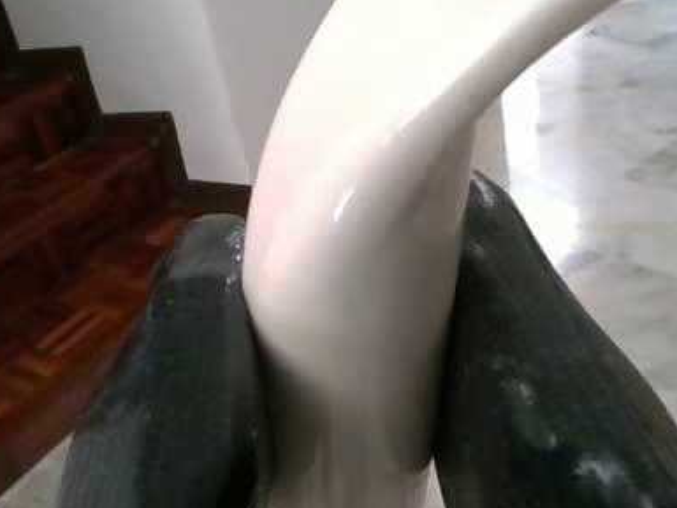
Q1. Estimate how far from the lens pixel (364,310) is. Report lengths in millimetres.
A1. 63 millimetres

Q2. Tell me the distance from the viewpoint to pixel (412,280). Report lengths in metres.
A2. 0.063 metres

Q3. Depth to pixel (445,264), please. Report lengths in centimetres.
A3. 6.5 centimetres

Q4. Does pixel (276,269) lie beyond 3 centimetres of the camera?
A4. yep

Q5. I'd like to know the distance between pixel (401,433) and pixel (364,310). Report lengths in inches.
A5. 0.8 inches

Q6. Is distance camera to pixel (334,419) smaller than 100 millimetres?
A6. yep

